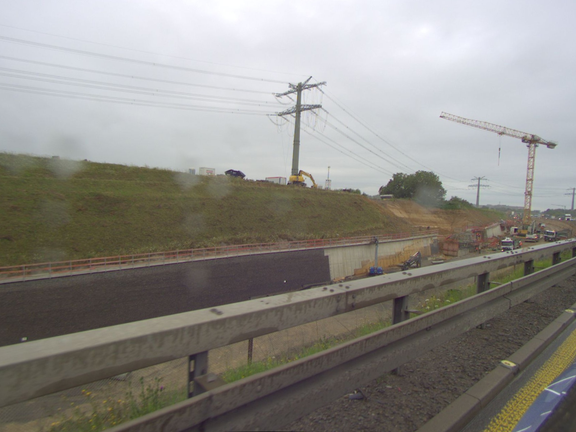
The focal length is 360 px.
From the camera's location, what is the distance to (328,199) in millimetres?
79502

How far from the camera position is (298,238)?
59.1 metres

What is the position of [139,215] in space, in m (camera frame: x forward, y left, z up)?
(46.98, 19.87, 0.11)

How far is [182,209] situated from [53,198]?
16324 mm

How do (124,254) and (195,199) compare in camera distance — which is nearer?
(124,254)

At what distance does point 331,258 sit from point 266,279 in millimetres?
14667

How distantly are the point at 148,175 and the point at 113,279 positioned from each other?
2713 centimetres

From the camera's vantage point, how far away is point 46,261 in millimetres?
32384

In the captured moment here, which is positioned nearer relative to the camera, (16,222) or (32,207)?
(16,222)

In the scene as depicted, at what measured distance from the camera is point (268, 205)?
64061 mm

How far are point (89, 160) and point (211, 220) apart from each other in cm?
2297

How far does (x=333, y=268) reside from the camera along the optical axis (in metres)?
60.0

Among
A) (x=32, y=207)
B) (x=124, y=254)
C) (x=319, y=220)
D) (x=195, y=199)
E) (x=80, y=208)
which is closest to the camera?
(x=124, y=254)

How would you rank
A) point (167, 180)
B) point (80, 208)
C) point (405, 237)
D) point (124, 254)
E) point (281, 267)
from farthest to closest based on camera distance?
point (405, 237), point (167, 180), point (281, 267), point (80, 208), point (124, 254)

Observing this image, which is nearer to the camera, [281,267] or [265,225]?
[281,267]

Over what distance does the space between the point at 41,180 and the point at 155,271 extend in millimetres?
20811

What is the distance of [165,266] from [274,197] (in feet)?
102

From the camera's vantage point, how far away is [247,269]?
47678 mm

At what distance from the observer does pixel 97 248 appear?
39.2 m

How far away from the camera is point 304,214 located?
6793 centimetres

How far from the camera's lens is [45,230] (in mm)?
38243

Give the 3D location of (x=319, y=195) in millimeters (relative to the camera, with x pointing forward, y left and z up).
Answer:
(79297, -6939, 4426)

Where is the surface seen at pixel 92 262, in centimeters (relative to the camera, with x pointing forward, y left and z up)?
(3730, 2097, -477)
